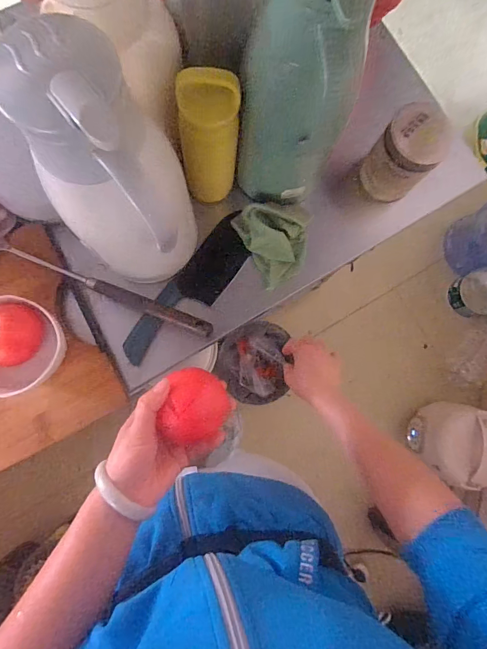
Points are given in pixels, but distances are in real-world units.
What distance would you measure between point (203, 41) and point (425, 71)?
1.398m

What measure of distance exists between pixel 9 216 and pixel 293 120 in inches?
16.02

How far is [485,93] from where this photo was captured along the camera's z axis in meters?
1.332

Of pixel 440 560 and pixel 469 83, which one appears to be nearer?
pixel 440 560

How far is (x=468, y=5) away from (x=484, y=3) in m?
0.048

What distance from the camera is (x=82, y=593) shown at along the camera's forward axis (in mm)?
280

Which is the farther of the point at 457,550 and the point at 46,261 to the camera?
the point at 46,261

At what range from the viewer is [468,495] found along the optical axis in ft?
3.580

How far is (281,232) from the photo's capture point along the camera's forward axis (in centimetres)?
50.2

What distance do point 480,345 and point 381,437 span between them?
1.512 ft

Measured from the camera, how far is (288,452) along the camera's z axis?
1.149 meters

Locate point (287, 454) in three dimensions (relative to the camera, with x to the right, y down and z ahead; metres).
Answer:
(0.140, 0.411, 1.149)

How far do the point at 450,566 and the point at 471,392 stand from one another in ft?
3.400

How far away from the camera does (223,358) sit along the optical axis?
1.023 metres

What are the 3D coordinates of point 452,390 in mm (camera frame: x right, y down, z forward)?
(699, 220, 1214)

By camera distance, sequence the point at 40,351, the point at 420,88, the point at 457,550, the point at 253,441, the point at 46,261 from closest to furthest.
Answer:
the point at 457,550 → the point at 40,351 → the point at 46,261 → the point at 420,88 → the point at 253,441

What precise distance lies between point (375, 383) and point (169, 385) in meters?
1.137

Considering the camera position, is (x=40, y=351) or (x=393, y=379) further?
(x=393, y=379)

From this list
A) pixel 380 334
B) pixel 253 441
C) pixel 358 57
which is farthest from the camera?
pixel 380 334

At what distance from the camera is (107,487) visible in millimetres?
300

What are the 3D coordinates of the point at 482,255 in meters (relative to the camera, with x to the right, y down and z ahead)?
(0.766, -0.222, 1.163)

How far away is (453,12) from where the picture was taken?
125.4 cm

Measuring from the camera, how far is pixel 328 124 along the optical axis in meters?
0.404
